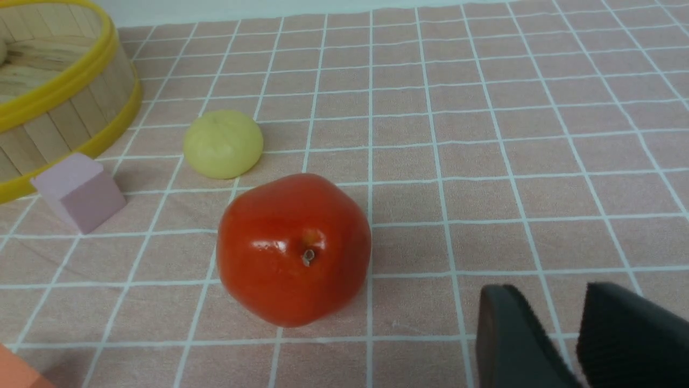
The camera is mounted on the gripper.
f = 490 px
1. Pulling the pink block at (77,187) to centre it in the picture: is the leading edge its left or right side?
right
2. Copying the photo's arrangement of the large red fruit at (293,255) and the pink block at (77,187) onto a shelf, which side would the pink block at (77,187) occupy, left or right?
left
